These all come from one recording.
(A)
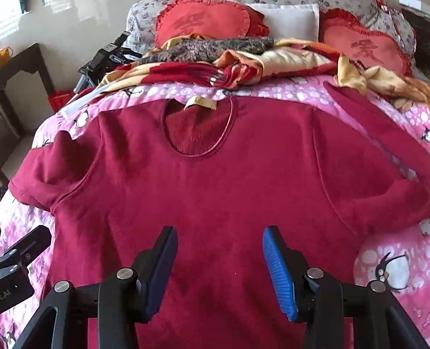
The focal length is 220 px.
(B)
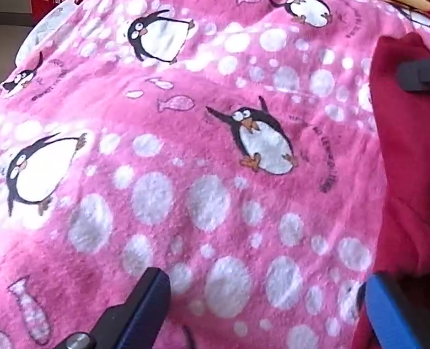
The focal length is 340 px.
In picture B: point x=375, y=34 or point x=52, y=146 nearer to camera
point x=52, y=146

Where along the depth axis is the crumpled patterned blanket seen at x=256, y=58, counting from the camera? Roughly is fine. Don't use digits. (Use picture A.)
thirty-two centimetres

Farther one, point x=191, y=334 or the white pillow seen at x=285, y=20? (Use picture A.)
the white pillow seen at x=285, y=20

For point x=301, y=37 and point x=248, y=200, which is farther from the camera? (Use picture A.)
point x=301, y=37

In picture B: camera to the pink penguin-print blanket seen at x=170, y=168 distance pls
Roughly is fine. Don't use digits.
fifteen centimetres

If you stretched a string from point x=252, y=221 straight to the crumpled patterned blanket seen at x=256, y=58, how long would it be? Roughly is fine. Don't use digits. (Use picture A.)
twenty-five centimetres

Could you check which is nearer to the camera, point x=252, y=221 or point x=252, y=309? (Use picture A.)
point x=252, y=309

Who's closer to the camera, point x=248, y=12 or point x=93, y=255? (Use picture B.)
point x=93, y=255

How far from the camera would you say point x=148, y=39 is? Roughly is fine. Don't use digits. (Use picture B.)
twenty-three centimetres

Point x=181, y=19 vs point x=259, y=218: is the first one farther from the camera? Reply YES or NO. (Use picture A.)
YES

